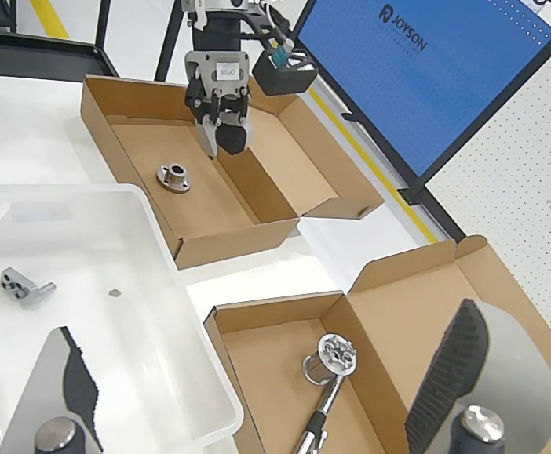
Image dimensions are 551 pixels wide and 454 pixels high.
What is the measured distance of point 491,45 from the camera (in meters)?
2.019

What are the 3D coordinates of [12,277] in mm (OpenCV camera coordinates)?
(-270, 53, 377)

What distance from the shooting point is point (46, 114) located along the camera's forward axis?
557 millimetres

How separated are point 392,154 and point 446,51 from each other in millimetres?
610

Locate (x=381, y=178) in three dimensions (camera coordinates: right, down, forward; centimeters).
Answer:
(60.3, -26.3, 226.6)

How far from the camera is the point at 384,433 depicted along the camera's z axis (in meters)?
0.454

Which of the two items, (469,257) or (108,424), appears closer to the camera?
(108,424)

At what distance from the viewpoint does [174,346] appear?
0.407m

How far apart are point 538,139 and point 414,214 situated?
2.280 feet

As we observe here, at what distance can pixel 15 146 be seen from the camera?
0.497m

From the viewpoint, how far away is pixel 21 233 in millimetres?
417

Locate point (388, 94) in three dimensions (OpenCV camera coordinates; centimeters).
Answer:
(66.9, -78.3, 239.7)

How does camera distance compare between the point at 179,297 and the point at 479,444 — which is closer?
the point at 479,444

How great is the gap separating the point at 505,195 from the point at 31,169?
6.844 ft

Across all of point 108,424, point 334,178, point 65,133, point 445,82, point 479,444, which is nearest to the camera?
point 479,444

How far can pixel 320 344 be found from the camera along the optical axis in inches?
17.62

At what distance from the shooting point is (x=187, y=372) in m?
0.387

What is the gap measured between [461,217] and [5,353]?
2186 millimetres

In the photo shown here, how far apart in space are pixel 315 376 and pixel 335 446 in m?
0.086

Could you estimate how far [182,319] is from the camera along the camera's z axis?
0.383m

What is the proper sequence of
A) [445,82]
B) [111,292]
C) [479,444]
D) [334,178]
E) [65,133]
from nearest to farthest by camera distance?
[479,444], [111,292], [65,133], [334,178], [445,82]

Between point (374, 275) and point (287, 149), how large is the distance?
36.5 centimetres
